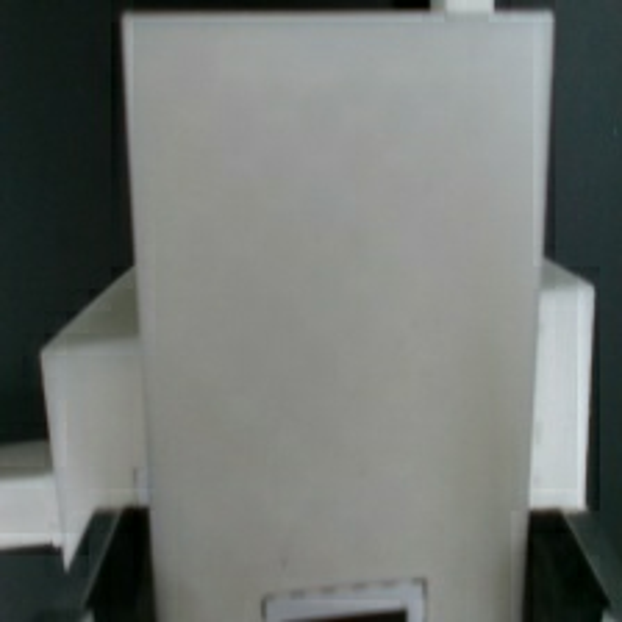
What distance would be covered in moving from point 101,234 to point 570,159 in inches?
9.77

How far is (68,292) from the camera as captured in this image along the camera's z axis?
0.786 ft

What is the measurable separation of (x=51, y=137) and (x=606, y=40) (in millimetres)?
288

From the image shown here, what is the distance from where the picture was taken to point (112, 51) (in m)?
0.227

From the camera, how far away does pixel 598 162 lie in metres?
0.228

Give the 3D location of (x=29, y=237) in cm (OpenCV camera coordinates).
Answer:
(-15.4, -2.1, 23.7)

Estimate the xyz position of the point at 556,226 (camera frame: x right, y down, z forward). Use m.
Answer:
(0.128, -0.024, 0.233)

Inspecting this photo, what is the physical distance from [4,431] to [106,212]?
95 mm

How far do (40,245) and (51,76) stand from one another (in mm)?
51

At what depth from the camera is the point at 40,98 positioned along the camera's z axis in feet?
0.751

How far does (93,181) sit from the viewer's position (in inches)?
9.18

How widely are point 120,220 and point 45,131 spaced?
4.6 centimetres

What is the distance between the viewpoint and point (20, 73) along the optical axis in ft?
0.746

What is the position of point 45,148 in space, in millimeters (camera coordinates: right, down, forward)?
(-142, -47, 232)

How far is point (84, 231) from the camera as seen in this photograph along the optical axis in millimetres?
236

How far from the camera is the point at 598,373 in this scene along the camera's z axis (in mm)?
239

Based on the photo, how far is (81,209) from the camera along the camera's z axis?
235mm

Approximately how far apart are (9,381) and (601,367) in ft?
1.071
